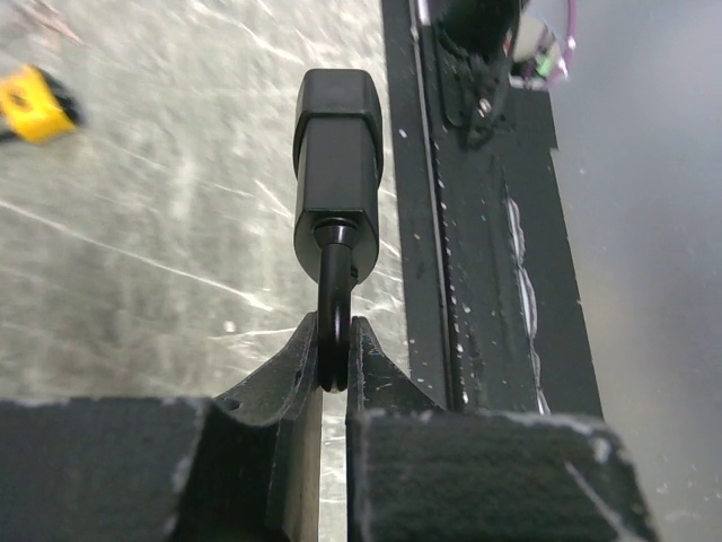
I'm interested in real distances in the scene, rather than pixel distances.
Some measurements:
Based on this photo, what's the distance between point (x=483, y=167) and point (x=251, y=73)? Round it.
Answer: about 9 in
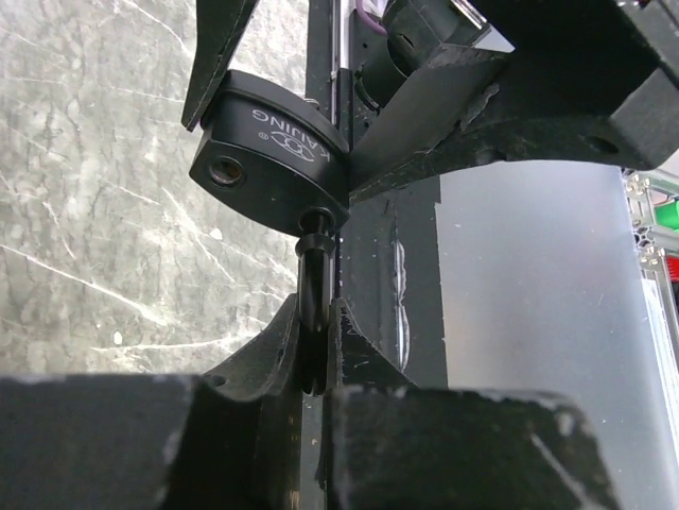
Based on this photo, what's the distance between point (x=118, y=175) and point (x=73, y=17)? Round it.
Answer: about 5 in
